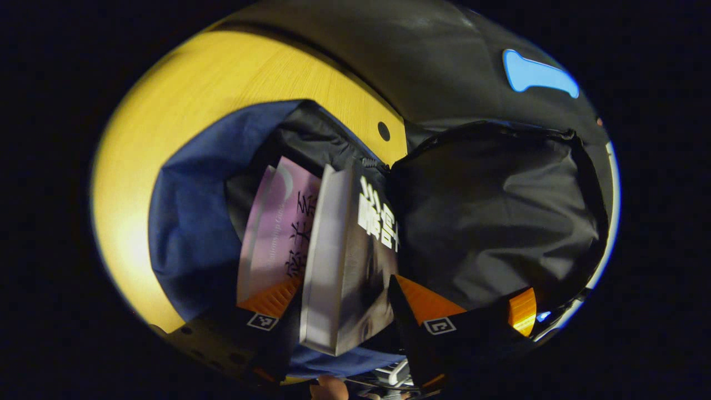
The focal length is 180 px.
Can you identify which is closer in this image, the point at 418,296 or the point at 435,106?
the point at 418,296

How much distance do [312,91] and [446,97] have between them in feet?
0.96

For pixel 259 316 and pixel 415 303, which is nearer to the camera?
pixel 259 316

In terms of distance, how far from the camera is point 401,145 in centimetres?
44.1

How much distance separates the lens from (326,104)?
23.9cm

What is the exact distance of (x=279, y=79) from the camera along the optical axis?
167mm

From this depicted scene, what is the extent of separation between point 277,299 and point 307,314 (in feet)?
0.07

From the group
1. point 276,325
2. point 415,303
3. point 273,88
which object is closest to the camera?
point 276,325

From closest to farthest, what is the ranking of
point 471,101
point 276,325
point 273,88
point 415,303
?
point 276,325 < point 415,303 < point 273,88 < point 471,101

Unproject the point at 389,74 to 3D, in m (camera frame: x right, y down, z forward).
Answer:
(0.067, -0.285, 0.256)

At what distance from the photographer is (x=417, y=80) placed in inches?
10.20

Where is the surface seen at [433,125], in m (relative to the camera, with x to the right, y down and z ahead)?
(0.227, -0.249, 0.428)

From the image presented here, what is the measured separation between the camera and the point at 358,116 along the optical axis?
30.2 cm

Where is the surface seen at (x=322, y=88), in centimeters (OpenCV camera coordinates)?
(-5.4, -21.3, 22.9)

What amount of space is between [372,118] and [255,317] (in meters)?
0.40

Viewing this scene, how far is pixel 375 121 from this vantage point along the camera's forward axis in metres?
0.35

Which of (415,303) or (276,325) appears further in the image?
(415,303)

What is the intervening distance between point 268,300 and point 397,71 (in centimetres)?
41.0

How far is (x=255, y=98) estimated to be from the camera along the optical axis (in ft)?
0.49

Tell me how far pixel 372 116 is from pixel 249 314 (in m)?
0.40

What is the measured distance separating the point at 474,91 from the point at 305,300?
469 millimetres

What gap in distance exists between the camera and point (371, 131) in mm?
331
